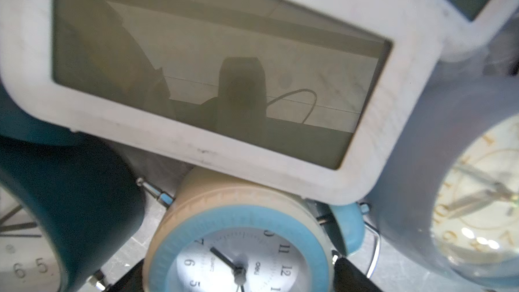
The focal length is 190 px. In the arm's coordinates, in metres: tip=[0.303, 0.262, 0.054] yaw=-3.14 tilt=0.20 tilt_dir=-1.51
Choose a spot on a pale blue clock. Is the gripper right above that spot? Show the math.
Pale blue clock: at (467, 199)
Going straight down, the gripper lands at: (245, 269)
Gap right in the picture ≈ 0.092 m
Gap up in the picture ≈ 0.038 m
Picture right, in the arm's axes = (cos(yaw), sin(yaw)) = (cos(-3.14), sin(-3.14)) = (-1.000, -0.002)
Picture up, in the arm's axes = (-sin(yaw), cos(yaw)) = (0.002, -1.000)
Move = gap right × picture right + gap up × picture up = 0.092 × (-1.000, -0.002) + 0.038 × (0.002, -1.000) = (-0.092, -0.038) m
Goal = tip + move = (0.303, 0.262) + (-0.092, -0.038) = (0.211, 0.224) m
Length of the move = √((-0.092)² + (-0.038)²) = 0.100 m
Lined up (within 0.02 m)? 0.100 ≥ 0.02, so no
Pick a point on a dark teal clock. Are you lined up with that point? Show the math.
Dark teal clock: at (63, 205)
Going straight down, the gripper lands at: (245, 269)
Gap right in the picture ≈ -0.074 m
Gap up in the picture ≈ 0.036 m
Picture right, in the arm's axes = (cos(yaw), sin(yaw)) = (cos(-3.14), sin(-3.14)) = (-1.000, -0.002)
Picture up, in the arm's axes = (-sin(yaw), cos(yaw)) = (0.002, -1.000)
Move = gap right × picture right + gap up × picture up = -0.074 × (-1.000, -0.002) + 0.036 × (0.002, -1.000) = (0.074, -0.036) m
Goal = tip + move = (0.303, 0.262) + (0.074, -0.036) = (0.377, 0.226) m
Length of the move = √(0.074² + (-0.036)²) = 0.082 m
Lined up (within 0.02 m)? 0.082 ≥ 0.02, so no
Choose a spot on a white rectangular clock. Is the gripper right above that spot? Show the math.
White rectangular clock: at (212, 89)
Going straight down, the gripper lands at: (245, 269)
Gap right in the picture ≈ -0.012 m
Gap up in the picture ≈ 0.078 m
Picture right, in the arm's axes = (cos(yaw), sin(yaw)) = (cos(-3.14), sin(-3.14)) = (-1.000, -0.002)
Picture up, in the arm's axes = (-sin(yaw), cos(yaw)) = (0.002, -1.000)
Move = gap right × picture right + gap up × picture up = -0.012 × (-1.000, -0.002) + 0.078 × (0.002, -1.000) = (0.012, -0.078) m
Goal = tip + move = (0.303, 0.262) + (0.012, -0.078) = (0.315, 0.184) m
Length of the move = √(0.012² + (-0.078)²) = 0.079 m
Lined up (within 0.02 m)? 0.079 ≥ 0.02, so no
